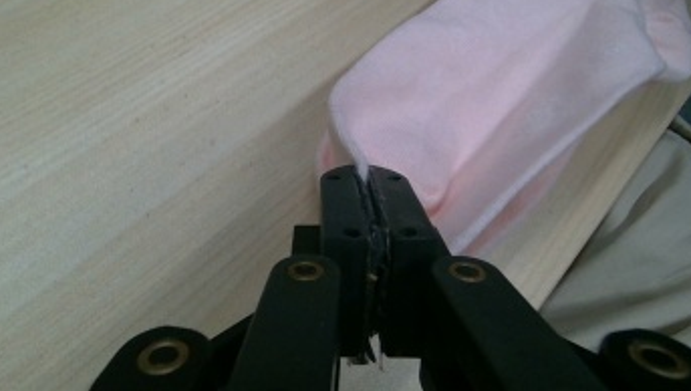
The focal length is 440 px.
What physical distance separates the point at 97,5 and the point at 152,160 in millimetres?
62

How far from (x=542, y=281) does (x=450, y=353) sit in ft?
0.32

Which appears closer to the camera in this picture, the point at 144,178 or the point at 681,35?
the point at 144,178

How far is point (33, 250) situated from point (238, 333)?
84 mm

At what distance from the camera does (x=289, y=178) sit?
0.467ft

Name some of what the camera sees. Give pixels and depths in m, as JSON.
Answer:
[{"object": "sock", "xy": [522, 81], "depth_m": 0.164}]

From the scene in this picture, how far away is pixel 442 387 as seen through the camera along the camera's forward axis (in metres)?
0.07

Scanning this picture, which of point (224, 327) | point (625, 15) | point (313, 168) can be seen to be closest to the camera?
point (224, 327)

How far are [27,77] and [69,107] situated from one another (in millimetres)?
17

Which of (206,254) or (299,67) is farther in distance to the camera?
(299,67)

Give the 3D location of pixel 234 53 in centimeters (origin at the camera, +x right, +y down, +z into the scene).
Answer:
(-3.9, -5.1, 15.2)

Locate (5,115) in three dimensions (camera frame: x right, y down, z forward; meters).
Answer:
(-0.103, -0.024, 0.125)

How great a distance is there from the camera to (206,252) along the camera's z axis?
128 millimetres

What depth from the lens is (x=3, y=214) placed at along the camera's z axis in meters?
0.12

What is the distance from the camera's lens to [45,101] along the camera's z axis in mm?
130

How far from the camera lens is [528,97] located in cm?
16.1

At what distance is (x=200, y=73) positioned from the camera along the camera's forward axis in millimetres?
146

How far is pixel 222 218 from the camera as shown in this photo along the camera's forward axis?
0.13m
